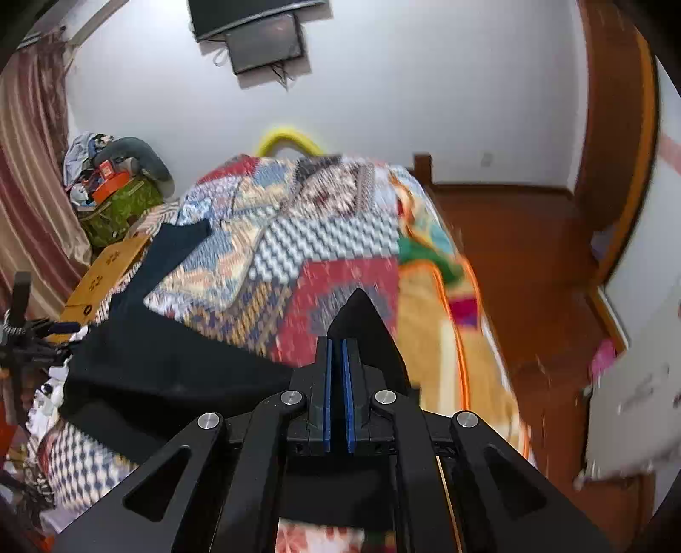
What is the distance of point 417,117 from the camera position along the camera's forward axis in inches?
49.19

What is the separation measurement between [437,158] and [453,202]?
0.301 metres

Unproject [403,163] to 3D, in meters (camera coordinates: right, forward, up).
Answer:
(0.442, 1.477, 0.745)

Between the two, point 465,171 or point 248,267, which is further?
point 465,171

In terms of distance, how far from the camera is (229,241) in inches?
19.05

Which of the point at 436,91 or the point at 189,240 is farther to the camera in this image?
the point at 436,91

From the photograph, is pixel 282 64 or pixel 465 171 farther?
pixel 465 171

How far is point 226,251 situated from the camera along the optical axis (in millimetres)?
471

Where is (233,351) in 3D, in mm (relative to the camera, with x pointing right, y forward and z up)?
(-122, 298, -84)

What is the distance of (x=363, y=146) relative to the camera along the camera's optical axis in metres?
1.408

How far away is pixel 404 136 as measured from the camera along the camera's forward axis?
134.4cm

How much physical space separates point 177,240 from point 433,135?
4.823ft

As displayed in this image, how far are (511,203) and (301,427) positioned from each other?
6.217ft

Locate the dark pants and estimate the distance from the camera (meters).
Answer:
[170, 366], 0.271 meters

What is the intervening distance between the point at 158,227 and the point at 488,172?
1953 millimetres

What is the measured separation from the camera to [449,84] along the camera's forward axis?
3.495ft

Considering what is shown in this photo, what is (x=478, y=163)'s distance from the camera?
1415 millimetres

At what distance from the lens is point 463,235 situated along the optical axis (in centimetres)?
127.9
